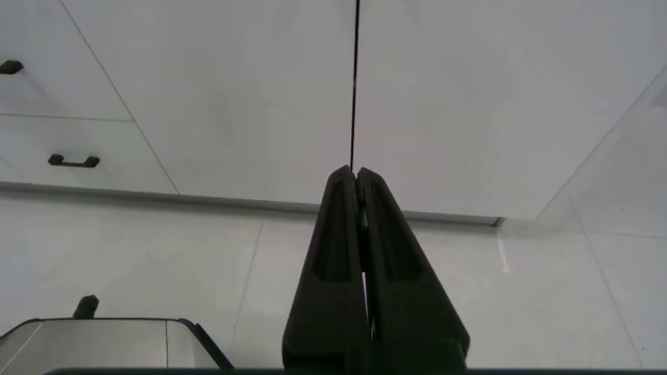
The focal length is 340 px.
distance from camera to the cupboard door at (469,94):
0.453 meters
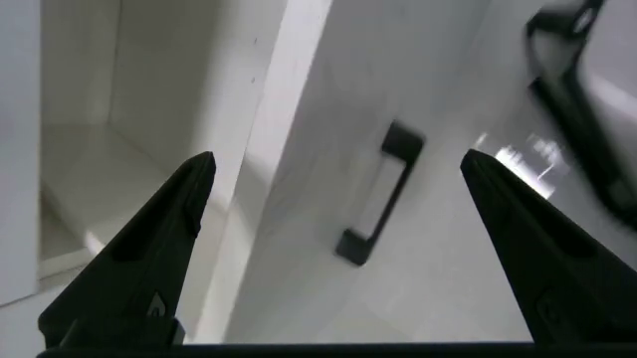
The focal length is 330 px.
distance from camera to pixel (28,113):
0.213 meters
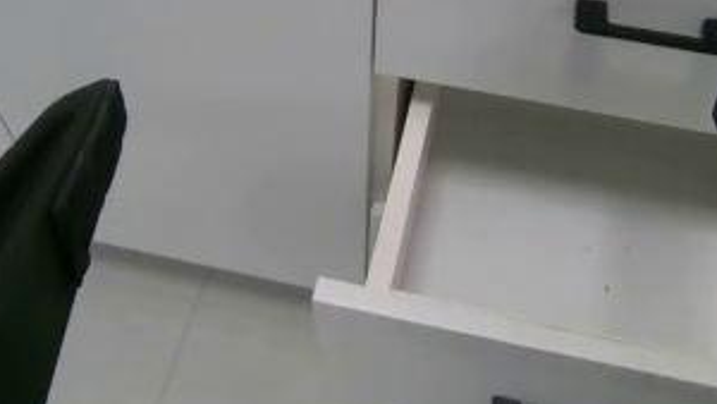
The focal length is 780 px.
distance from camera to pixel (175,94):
0.679 meters
